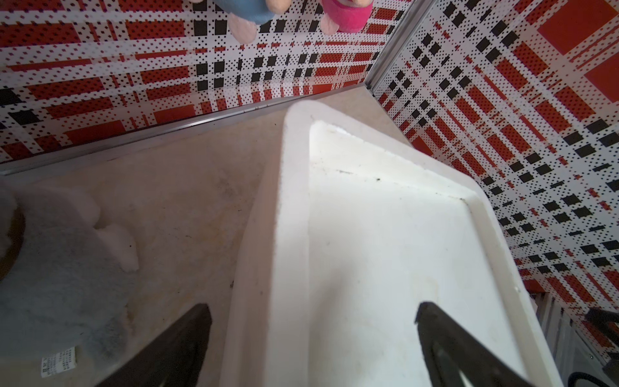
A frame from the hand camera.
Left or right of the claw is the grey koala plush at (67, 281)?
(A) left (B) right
(A)
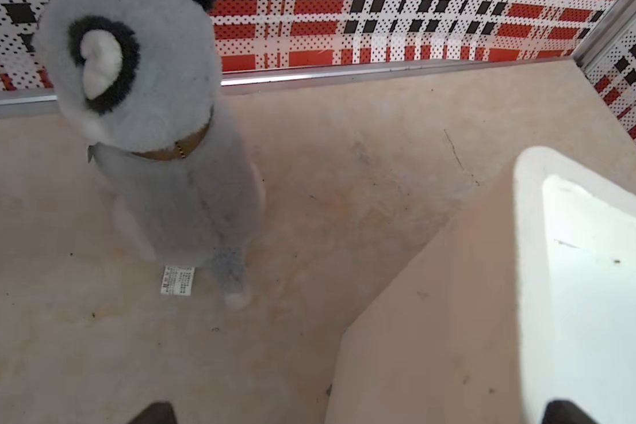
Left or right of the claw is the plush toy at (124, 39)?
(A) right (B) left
(B)
